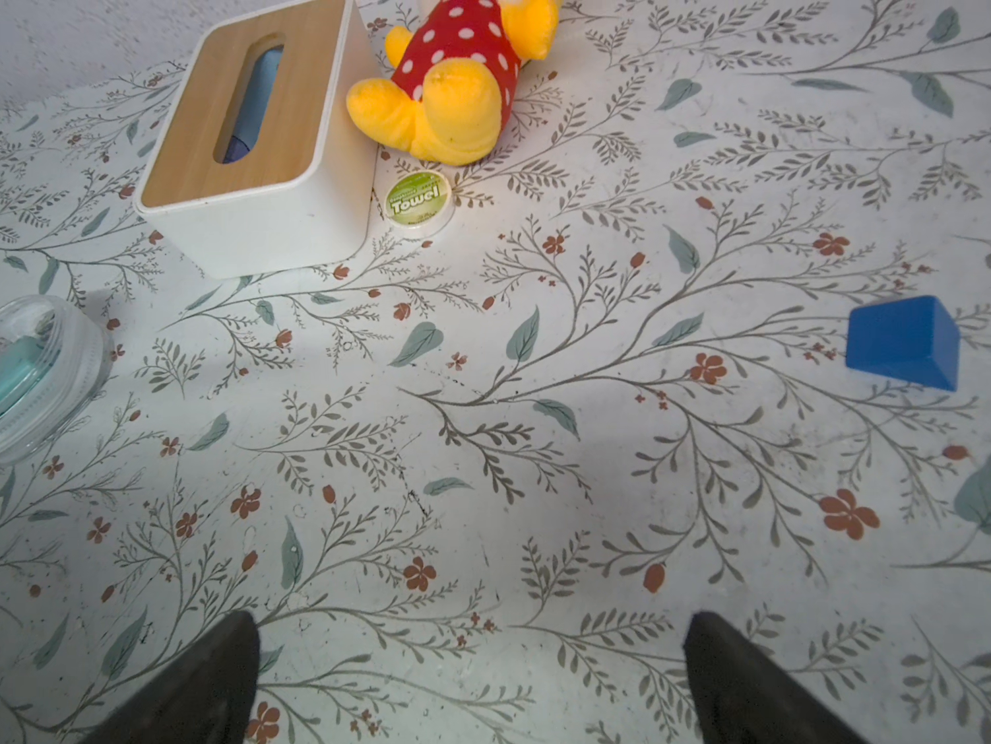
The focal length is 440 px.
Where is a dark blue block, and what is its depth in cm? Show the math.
Position in the image: (902, 344)
Edges: (900, 379), (908, 298)
Span in pixels = √((908 - 900)² + (379 - 298)²) = 81 px
Actual span ≈ 3.3 cm
Distance from the camera = focal length × actual span / span in pixels = 440 × 3.3 / 81 = 17.9 cm
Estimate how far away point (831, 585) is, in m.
0.17
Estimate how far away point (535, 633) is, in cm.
18.8
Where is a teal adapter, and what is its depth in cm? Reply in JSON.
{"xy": [6, 377], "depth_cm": 26.5}
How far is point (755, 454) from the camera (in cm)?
19.6
